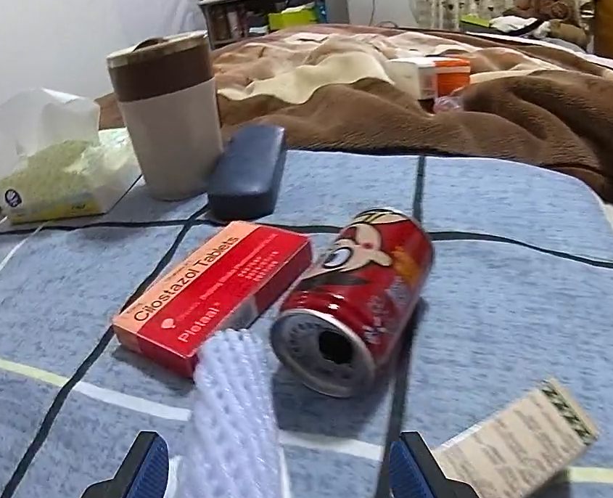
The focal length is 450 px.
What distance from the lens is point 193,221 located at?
32.5 centimetres

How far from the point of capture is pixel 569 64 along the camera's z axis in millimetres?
1235

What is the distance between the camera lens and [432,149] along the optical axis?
0.52 m

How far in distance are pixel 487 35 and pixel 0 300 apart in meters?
1.79

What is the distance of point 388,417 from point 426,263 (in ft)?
0.25

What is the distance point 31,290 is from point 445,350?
0.28 m

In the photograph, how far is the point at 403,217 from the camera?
217mm

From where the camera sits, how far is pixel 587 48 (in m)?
1.91

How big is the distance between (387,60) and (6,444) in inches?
31.13

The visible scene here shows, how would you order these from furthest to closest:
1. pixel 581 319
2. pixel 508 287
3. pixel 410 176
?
pixel 410 176
pixel 508 287
pixel 581 319

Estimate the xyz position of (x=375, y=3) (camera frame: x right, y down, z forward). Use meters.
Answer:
(0.417, -1.448, 2.320)

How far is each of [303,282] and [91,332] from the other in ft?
0.45

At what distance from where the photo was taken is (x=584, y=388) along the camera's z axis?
172 mm

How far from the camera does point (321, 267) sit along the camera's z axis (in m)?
0.19

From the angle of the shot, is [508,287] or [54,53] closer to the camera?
[508,287]

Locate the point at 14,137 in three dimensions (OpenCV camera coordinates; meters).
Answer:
(-0.288, -0.127, 0.375)

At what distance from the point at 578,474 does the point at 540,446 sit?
0.04 meters

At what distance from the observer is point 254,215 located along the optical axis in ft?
1.04

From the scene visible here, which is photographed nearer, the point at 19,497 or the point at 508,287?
the point at 19,497

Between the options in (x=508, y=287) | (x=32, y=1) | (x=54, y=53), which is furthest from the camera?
(x=54, y=53)

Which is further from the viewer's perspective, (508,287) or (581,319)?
(508,287)

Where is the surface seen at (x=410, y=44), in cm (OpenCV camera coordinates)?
(31.1, -61.3, 120.6)

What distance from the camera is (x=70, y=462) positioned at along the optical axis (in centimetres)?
16.3
